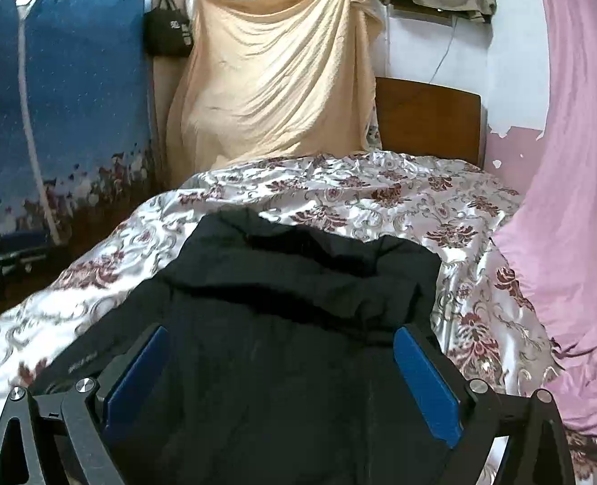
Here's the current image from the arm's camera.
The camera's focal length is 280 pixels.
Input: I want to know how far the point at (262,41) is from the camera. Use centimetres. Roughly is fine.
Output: I'd estimate 134 cm.
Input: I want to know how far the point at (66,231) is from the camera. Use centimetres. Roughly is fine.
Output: I'd estimate 81 cm.
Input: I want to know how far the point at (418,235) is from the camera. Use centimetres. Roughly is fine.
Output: I'd estimate 70 cm.
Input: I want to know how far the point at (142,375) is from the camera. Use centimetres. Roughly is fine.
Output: I'd estimate 8 cm.
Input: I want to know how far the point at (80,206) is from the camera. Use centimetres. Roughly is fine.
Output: I'd estimate 86 cm.
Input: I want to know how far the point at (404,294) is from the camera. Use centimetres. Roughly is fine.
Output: I'd estimate 42 cm.
